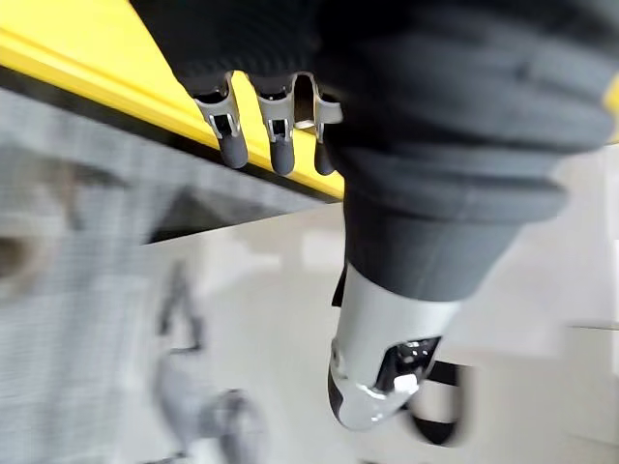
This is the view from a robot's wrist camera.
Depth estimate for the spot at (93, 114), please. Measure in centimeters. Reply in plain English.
Its depth is about 55.5 cm.
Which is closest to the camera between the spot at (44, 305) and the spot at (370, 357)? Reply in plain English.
The spot at (370, 357) is in front.
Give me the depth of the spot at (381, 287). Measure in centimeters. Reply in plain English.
I'd say 7.4 cm.
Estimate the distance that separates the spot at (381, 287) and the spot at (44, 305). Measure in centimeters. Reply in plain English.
They're about 61.5 cm apart.
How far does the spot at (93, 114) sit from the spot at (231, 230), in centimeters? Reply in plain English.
Approximately 46.1 cm.
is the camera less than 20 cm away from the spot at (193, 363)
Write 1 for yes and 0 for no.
0
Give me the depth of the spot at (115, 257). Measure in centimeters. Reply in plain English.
I'd say 55.1 cm.
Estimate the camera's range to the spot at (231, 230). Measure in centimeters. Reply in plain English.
Its depth is about 33.3 cm.
